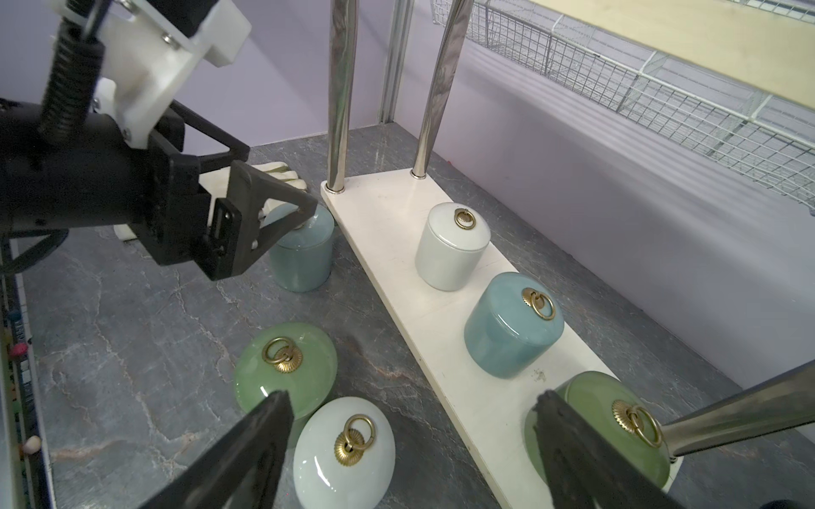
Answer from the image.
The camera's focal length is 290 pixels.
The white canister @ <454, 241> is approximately 69 mm in width.
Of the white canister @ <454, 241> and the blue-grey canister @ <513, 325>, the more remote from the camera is the white canister.
